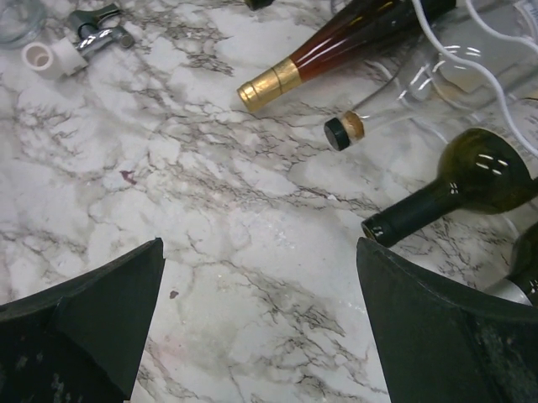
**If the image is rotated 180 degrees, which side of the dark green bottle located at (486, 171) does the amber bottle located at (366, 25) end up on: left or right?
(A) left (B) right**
(B) right

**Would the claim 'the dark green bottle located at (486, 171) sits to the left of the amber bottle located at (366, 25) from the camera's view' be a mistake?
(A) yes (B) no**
(A) yes

